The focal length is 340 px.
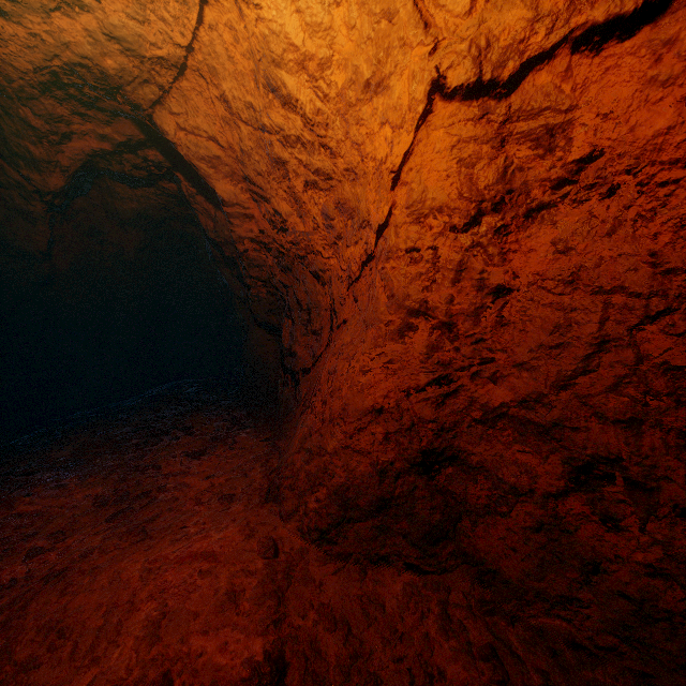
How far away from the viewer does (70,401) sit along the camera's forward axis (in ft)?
17.9

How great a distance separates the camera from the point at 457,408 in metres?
1.96

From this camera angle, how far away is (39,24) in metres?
3.18

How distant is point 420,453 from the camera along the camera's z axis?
6.40ft

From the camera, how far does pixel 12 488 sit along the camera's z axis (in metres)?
3.02

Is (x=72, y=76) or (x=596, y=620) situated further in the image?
(x=72, y=76)

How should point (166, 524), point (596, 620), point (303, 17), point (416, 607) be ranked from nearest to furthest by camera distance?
point (596, 620) < point (416, 607) < point (166, 524) < point (303, 17)

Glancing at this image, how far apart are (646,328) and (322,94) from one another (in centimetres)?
273

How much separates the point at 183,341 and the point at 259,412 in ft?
9.77

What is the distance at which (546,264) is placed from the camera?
1.72m

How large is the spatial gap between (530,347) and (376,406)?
90cm

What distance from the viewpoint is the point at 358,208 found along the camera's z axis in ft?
9.59

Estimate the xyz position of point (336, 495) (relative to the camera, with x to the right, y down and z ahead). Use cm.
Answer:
(-4, 89, 200)

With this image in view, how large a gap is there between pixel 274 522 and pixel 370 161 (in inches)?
106

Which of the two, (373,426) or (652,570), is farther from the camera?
(373,426)

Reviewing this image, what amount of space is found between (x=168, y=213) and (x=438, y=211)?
5140mm

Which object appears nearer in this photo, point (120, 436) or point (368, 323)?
point (368, 323)

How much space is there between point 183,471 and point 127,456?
2.96ft

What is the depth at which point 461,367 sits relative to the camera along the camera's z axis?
2035mm

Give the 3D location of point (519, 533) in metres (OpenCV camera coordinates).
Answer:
(0.84, 0.91, 1.64)

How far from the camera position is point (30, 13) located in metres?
3.10

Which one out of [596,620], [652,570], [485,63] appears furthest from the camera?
[485,63]

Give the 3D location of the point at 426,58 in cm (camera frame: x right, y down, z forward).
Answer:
(47, -161, 194)
